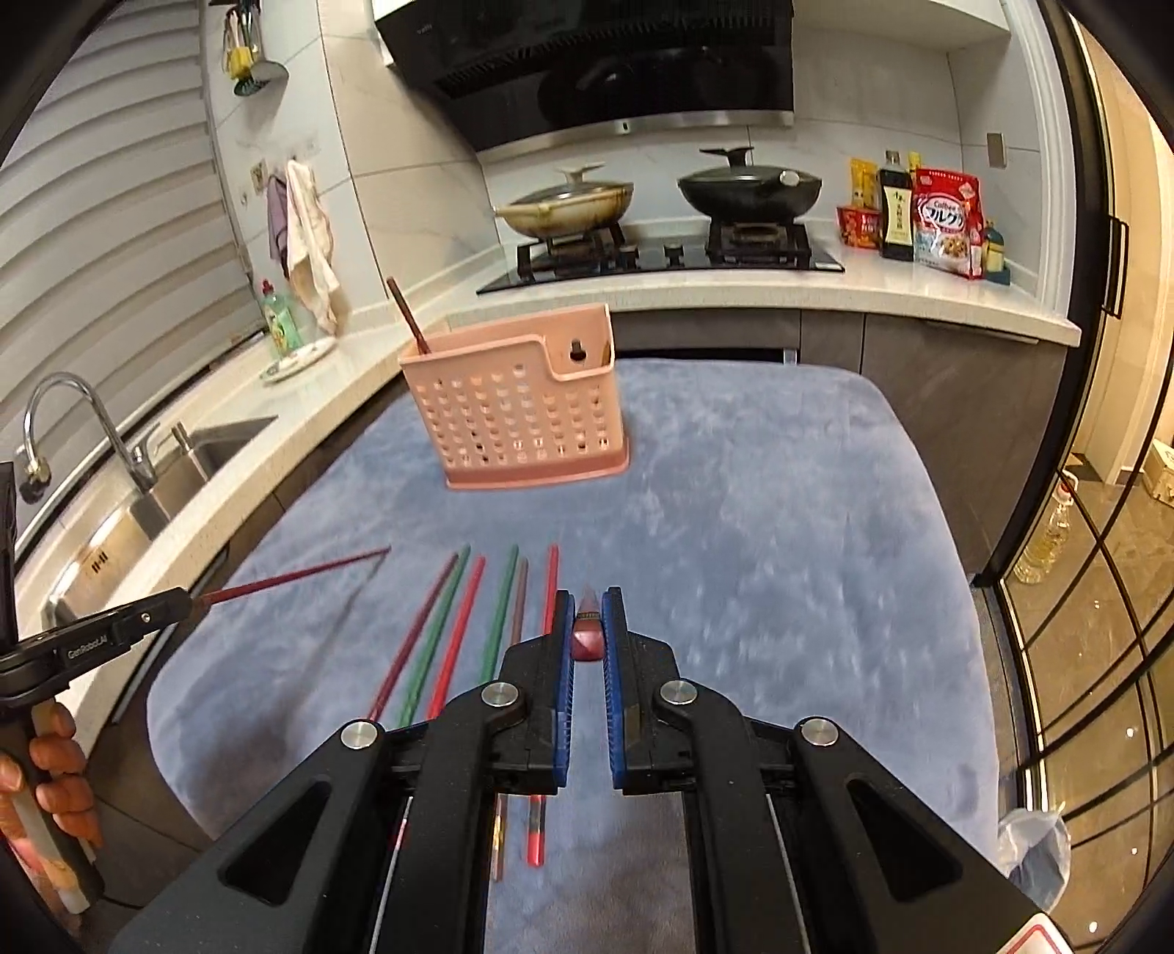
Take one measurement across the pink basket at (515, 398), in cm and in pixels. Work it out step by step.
Physical size ≈ 16.1 cm
Opposite edges: (502, 320), (527, 486)
Apparent size = √((527 - 502)² + (486 - 320)²) = 168 px
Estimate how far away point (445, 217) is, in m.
1.01
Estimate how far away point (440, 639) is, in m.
0.31
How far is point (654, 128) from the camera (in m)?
0.91
